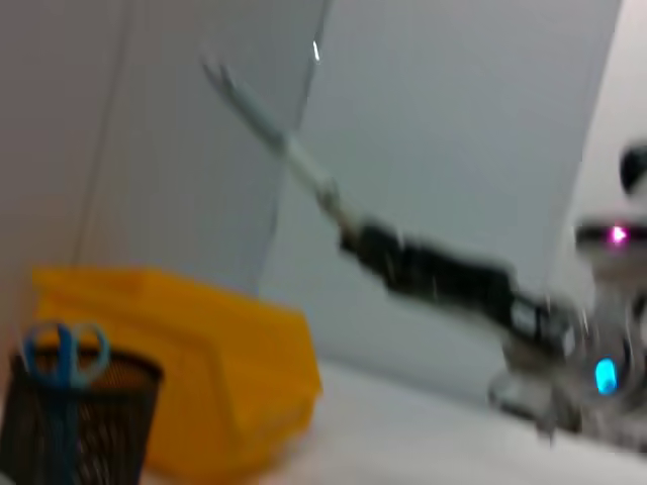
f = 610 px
Tell me the distance between the camera and the point at (641, 187). I need it in cm. No need to be exact. Tell me briefly.

The point at (641, 187) is at a depth of 195 cm.

farther from camera: the point at (170, 227) or the point at (438, 338)? Use a full sentence.

Of the point at (170, 227) and the point at (438, 338), the more remote from the camera is the point at (438, 338).

Can you tell how far the point at (39, 350) is from the camera, in cm? No need to be exact. Use a full sentence.

The point at (39, 350) has a depth from the camera of 36 cm.

The point at (80, 100) is how far from the camera, in cm? No need to be exact. Use a full sentence.

Seen from the camera, the point at (80, 100) lies at a depth of 52 cm.

What's the distance to the point at (562, 60) from the camera position, in cm? No need to be exact. Use a full sentence.

In this image, the depth of the point at (562, 60) is roughly 81 cm.

Where along the depth axis is the point at (373, 66), counting from the camera, in cm? No need to be exact. Use a full sentence.

Along the camera's viewing axis, the point at (373, 66) is 89 cm out.

